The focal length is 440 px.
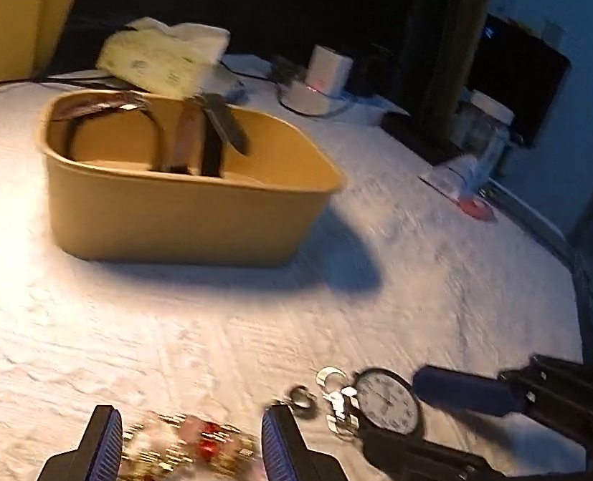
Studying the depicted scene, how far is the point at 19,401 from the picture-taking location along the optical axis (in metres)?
0.127

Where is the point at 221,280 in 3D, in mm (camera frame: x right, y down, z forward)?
(-39, 21, 227)

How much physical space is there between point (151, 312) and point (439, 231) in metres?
0.282

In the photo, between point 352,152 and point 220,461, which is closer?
point 220,461

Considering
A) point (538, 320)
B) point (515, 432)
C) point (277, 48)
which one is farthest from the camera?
point (277, 48)

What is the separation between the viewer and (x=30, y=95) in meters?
0.355

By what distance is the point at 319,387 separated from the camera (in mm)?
192

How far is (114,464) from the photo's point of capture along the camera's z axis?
95 mm

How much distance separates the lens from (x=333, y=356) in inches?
8.32

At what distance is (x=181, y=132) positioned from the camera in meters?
0.255

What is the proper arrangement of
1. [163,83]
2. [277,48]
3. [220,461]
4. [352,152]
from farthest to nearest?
[277,48], [352,152], [163,83], [220,461]

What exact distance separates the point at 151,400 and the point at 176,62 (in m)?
0.333

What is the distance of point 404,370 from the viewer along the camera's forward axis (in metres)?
0.223

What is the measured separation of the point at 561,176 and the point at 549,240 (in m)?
1.588

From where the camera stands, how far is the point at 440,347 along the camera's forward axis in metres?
0.251

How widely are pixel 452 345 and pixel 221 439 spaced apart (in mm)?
169

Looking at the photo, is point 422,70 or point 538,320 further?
point 422,70

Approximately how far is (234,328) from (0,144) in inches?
8.96

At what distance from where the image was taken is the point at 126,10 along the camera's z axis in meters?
0.528

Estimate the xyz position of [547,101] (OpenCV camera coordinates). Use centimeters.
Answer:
(109.3, -60.6, 160.1)

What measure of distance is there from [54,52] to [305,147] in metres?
0.331

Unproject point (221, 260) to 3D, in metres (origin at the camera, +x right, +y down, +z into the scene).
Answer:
(-0.040, 0.010, 0.232)

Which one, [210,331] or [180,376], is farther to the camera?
[210,331]
